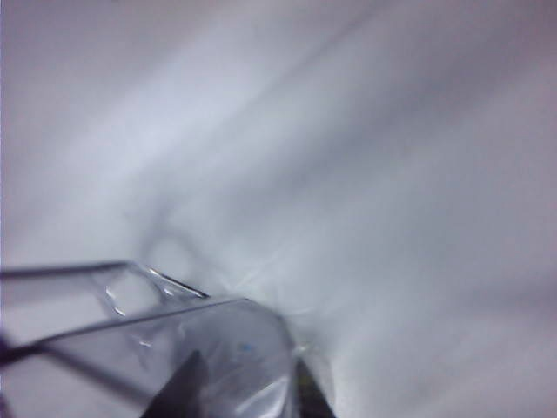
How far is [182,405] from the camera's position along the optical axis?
0.08 m

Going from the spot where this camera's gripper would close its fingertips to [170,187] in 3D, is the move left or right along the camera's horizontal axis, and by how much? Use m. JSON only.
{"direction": "left", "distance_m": 0.044}

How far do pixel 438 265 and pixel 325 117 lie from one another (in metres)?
0.07

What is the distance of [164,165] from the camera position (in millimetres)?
186

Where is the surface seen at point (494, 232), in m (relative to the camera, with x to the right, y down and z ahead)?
(0.080, 0.009, 0.151)

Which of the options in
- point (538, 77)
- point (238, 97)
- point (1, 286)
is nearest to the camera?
point (538, 77)

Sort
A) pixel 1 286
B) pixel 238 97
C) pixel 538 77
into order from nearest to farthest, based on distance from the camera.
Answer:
pixel 538 77 → pixel 238 97 → pixel 1 286

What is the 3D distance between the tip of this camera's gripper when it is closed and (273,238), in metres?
0.08

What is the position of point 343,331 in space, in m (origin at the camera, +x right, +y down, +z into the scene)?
(0.025, 0.051, 0.165)

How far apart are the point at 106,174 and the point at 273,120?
0.286 ft

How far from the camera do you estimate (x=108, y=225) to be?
19.3cm

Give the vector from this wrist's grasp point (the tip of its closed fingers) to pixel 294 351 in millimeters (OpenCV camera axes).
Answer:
(14, 26, 79)

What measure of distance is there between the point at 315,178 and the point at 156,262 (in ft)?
0.28

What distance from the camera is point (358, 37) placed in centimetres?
16.4

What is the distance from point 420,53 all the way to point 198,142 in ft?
0.33

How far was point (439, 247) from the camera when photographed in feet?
0.51

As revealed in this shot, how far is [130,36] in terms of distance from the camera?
191mm

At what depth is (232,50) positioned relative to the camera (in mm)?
178

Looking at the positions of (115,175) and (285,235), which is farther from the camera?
(115,175)

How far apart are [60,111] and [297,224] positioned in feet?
0.44

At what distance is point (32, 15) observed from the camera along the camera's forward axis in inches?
8.06

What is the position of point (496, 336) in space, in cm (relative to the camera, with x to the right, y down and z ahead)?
(8.1, 4.9, 15.1)

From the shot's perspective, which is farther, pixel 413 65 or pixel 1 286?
pixel 1 286

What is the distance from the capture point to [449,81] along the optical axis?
15.6 centimetres

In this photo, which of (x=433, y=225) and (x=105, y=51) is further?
(x=105, y=51)

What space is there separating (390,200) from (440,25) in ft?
0.23

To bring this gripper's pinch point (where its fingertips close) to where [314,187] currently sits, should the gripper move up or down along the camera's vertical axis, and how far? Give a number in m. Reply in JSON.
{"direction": "up", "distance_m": 0.046}
